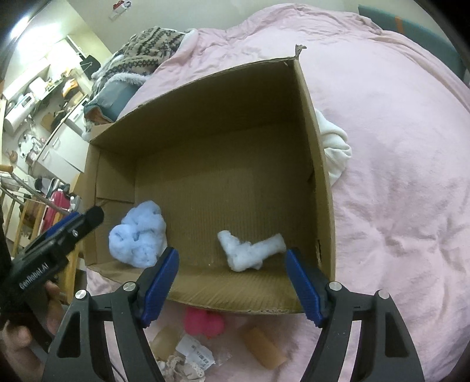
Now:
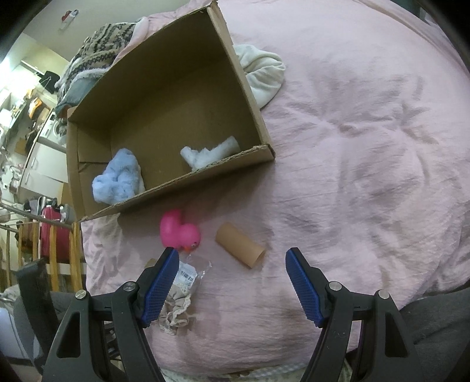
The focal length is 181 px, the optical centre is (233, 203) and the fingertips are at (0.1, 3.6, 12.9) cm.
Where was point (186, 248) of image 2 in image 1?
[207, 335]
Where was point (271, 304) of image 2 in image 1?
out of view
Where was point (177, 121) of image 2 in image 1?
[219, 188]
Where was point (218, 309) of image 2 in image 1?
out of view
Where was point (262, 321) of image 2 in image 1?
out of view
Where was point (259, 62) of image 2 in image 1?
[326, 138]
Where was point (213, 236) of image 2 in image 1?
[238, 331]
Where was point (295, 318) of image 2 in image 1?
out of view
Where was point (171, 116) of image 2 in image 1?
[214, 178]
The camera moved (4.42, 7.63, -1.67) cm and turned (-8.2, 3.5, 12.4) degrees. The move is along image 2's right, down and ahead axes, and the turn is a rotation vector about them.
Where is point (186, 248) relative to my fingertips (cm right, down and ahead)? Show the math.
Match in image 1: (207, 335)
Lens distortion: too large to triangulate
Estimated depth ≈ 19.3 cm
Right of the camera ≈ -5.3 cm
Down from the camera ≈ 5.0 cm
Offset = (right, down, depth) - fingertips = (-5.3, 5.0, 19.3) - (0.1, 3.6, 12.9) = (-5.4, 1.4, 6.4) cm
Would the fingertips close on that exact spot? no
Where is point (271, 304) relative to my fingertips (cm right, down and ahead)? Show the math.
Match in image 1: out of view, so can't triangulate
Estimated depth ≈ 13.8 cm
Right of the camera ≈ 3.3 cm
Down from the camera ≈ 8.8 cm
Offset = (right, down, depth) - fingertips = (3.3, 8.8, 13.8) - (0.1, 3.6, 12.9) = (3.2, 5.2, 0.9) cm
Would the fingertips close on that exact spot? no
